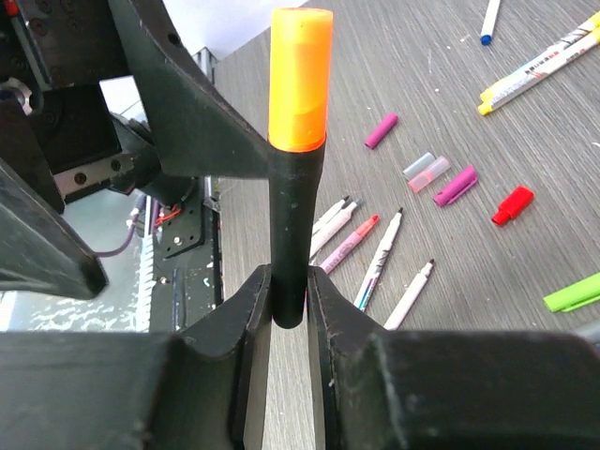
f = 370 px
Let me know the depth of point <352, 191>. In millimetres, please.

379 mm.

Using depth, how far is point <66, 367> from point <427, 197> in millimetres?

334 mm.

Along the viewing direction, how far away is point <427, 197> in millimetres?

333 mm.

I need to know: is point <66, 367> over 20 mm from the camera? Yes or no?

Yes.

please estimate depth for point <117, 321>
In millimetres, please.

484 mm.

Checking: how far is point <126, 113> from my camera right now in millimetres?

720 mm.

